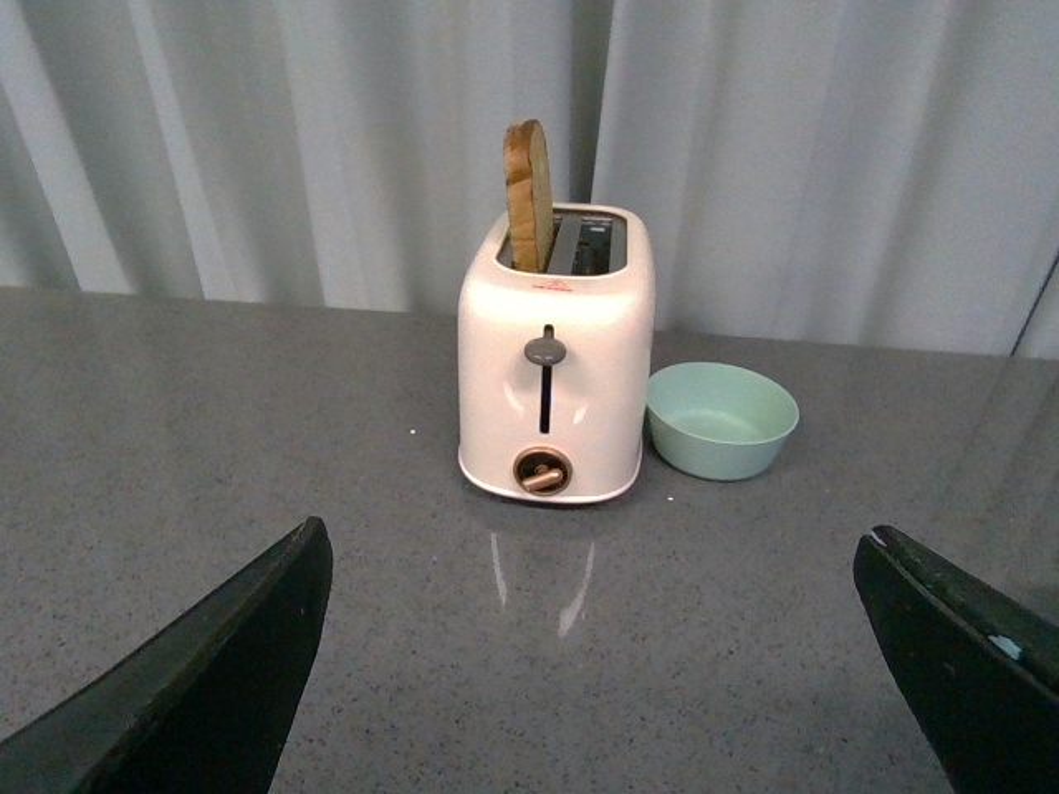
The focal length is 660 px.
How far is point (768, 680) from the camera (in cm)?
35.6
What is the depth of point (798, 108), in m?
0.597
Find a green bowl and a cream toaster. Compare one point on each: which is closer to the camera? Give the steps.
Green bowl: at (722, 420), depth ≈ 57.4 cm
Cream toaster: at (553, 339), depth ≈ 37.2 cm
Compare the depths: 37.2 < 57.4
Closer to the camera: cream toaster
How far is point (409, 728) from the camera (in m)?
0.330
